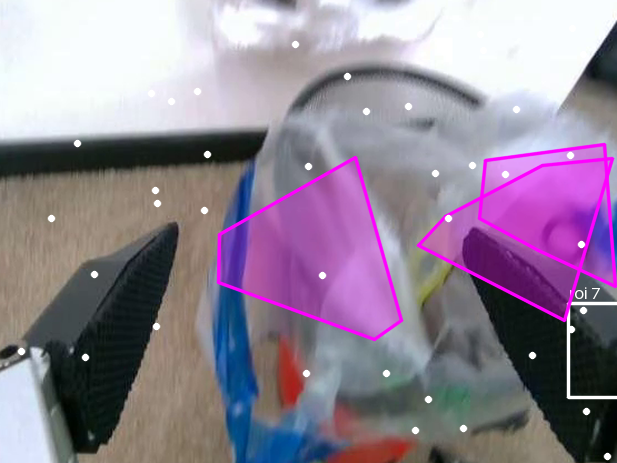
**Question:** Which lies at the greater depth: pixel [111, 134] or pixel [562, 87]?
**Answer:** That's pixel [562, 87].

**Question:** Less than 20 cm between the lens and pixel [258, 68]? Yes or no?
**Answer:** No.

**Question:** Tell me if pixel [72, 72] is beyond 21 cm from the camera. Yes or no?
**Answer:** Yes.

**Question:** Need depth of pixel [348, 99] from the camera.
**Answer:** Close to 33.7 cm.

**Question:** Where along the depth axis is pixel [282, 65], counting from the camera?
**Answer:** About 51.5 cm from the camera.

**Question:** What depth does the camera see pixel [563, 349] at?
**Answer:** Roughly 8.7 cm from the viewpoint.

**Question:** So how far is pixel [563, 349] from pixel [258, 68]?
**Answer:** ~48.2 cm

